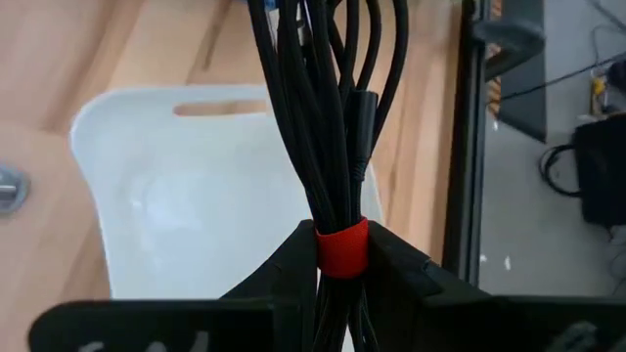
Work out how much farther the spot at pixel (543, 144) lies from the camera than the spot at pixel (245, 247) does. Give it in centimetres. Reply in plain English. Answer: In this image, the spot at pixel (543, 144) is behind the spot at pixel (245, 247) by roughly 160.8 centimetres.
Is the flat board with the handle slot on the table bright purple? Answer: No, it's white.
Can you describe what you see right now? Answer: A bundle of black cables held by a strap is between your gripper's fingers, above a wooden surface with a flat board on it.
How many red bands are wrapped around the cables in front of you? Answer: Just one.
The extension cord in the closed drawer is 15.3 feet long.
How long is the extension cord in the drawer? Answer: The extension cord is 15.3 feet long.
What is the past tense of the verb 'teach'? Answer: Taught.
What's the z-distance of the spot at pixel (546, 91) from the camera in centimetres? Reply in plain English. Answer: In this image, the depth of the spot at pixel (546, 91) is roughly 194.5 centimetres.
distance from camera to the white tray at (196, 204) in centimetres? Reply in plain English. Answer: Measured from the camera, the white tray at (196, 204) is 21.1 centimetres away.
